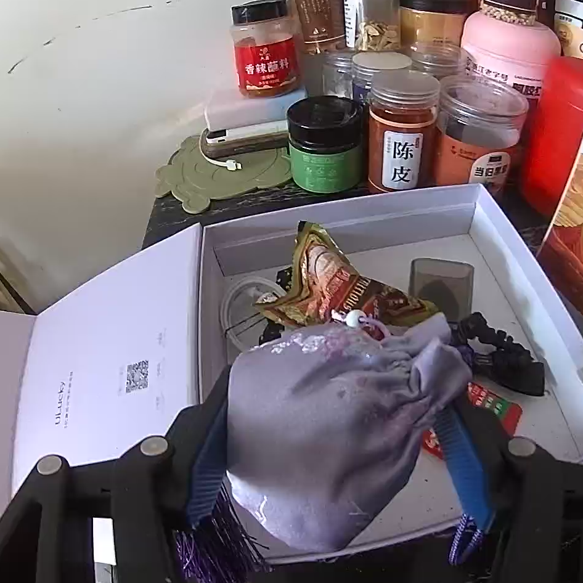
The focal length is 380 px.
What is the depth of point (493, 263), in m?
0.293
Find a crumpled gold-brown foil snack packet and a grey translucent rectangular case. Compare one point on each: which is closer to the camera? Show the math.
Crumpled gold-brown foil snack packet: pixel (338, 285), depth ≈ 21.7 cm
Grey translucent rectangular case: pixel (440, 282), depth ≈ 25.0 cm
Comparison: 21.7 < 25.0
Answer: crumpled gold-brown foil snack packet
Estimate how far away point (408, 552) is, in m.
0.173
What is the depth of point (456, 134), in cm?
30.2
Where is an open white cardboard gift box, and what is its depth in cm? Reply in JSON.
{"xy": [523, 267], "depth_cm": 25.0}
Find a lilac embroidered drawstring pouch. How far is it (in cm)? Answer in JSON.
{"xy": [332, 415], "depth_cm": 8.2}
